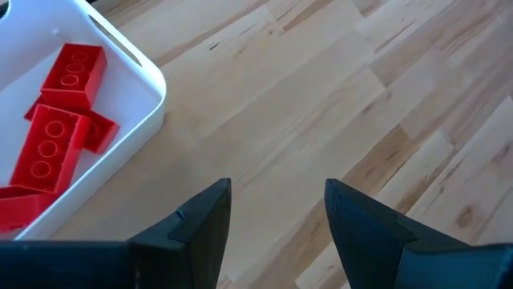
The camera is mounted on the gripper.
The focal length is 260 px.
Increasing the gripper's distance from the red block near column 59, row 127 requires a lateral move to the right.
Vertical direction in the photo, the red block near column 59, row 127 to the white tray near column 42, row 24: up.
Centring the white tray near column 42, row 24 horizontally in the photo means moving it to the right.
